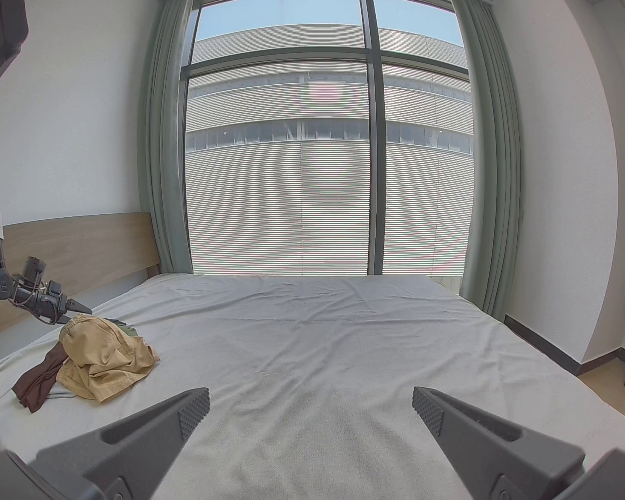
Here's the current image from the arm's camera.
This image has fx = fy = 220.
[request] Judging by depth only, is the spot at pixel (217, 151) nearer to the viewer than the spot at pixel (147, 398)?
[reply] No.
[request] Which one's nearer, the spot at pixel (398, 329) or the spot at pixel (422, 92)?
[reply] spot at pixel (398, 329)
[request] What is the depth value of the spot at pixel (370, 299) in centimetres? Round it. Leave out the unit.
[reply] 100
